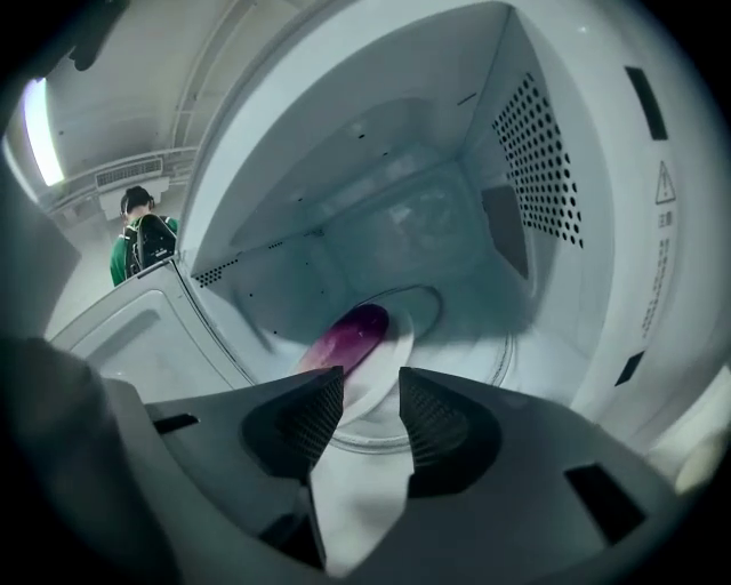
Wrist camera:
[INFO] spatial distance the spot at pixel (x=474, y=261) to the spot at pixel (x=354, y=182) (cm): 21.8
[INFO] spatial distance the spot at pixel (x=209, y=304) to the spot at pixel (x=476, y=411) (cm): 24.2
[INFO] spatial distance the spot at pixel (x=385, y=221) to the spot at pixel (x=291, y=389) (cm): 28.1
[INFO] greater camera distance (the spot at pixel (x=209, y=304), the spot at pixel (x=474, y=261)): spot at pixel (x=474, y=261)
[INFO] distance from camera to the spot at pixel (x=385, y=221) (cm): 28.7
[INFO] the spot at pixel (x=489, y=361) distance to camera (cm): 11.1
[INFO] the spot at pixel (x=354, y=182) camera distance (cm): 21.3
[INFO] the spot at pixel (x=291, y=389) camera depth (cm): 6.5
